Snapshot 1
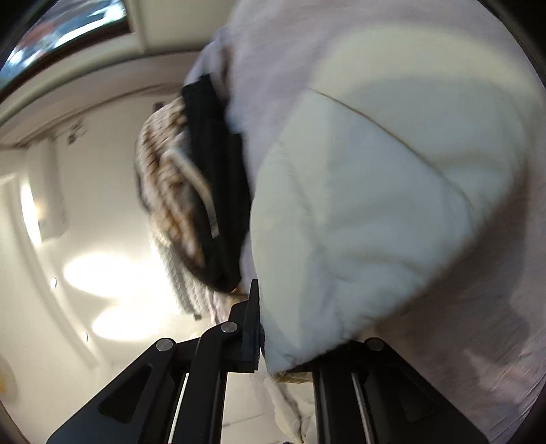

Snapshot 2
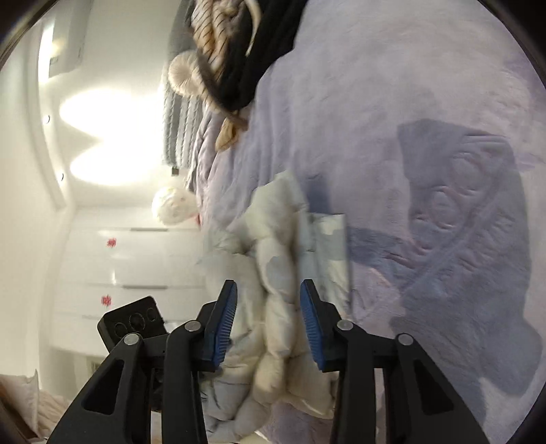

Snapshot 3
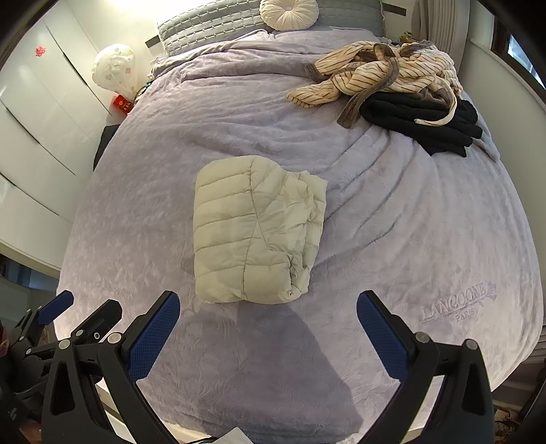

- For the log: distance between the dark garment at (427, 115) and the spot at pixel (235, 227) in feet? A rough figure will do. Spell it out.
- Two feet.
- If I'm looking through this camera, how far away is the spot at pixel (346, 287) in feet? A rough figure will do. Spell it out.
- One foot.
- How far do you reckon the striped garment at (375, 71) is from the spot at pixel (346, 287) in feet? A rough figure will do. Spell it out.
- Two feet.
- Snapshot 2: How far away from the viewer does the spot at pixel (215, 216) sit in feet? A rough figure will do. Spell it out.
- Three feet.
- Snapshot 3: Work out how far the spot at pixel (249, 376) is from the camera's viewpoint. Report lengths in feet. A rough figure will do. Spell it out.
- One foot.
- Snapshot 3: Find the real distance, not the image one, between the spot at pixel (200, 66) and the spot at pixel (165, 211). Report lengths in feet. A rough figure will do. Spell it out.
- Three feet.
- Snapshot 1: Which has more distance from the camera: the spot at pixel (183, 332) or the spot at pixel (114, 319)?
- The spot at pixel (183, 332).
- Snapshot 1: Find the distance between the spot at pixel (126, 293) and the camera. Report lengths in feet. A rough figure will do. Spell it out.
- Six feet.
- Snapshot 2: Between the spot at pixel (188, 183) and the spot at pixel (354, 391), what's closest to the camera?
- The spot at pixel (354, 391).
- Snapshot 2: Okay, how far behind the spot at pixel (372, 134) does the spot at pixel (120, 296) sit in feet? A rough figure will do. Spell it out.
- Five feet.
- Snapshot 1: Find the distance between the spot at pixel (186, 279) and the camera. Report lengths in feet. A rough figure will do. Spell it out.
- Six feet.
